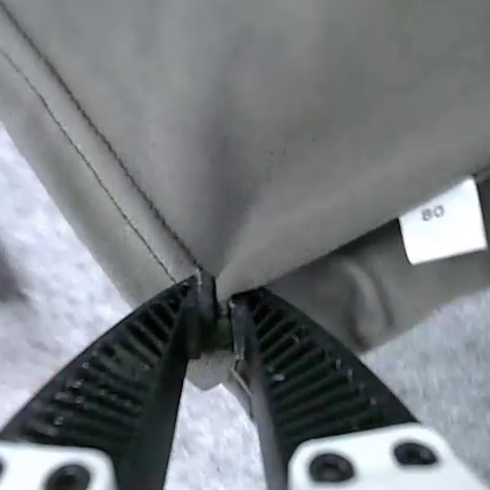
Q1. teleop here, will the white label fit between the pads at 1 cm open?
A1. no

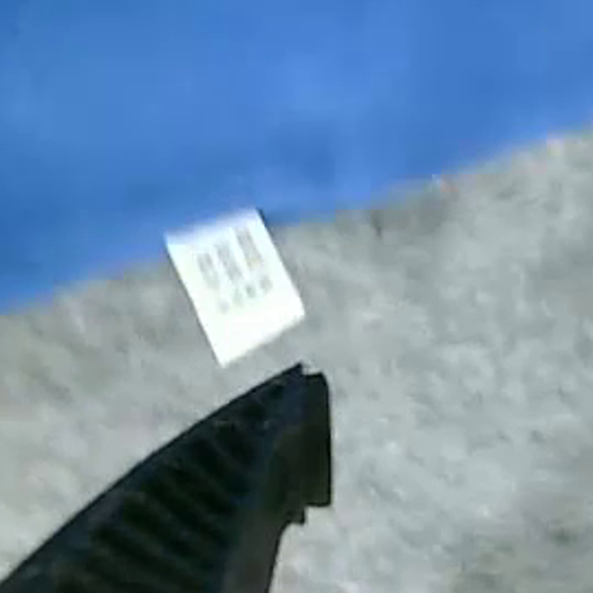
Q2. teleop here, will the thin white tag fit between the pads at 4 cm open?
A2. yes

